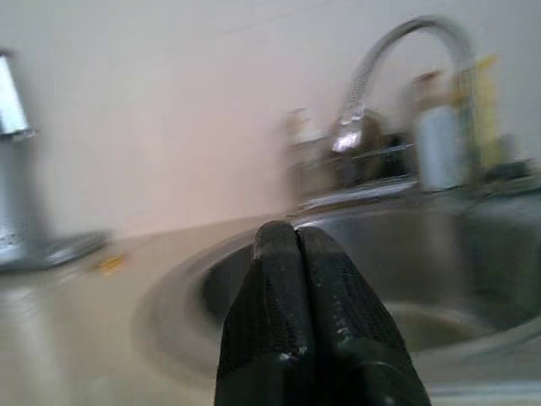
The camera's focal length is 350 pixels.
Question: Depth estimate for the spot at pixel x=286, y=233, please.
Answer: It's roughly 8.6 centimetres from the lens.

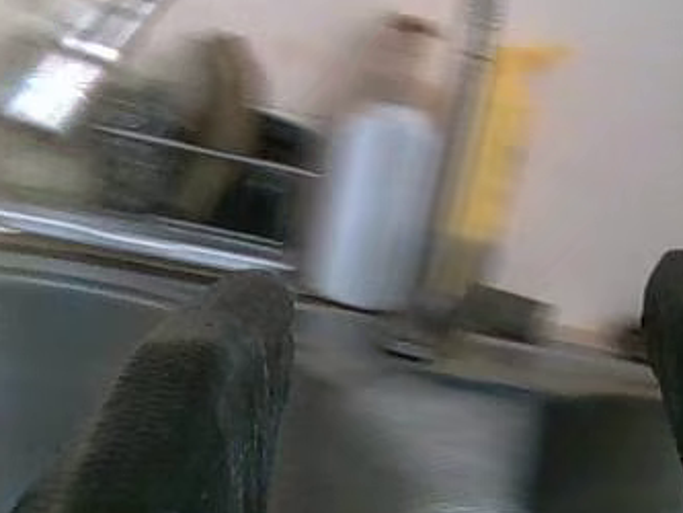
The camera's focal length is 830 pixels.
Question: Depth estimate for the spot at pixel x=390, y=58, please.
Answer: It's roughly 54.9 centimetres from the lens.

